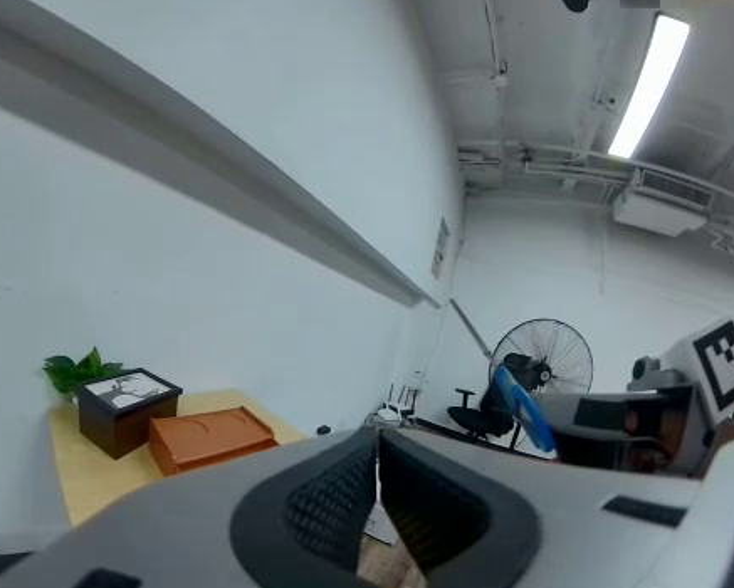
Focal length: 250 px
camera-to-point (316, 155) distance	2.8 feet
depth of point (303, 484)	0.2 feet
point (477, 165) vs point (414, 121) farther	point (477, 165)
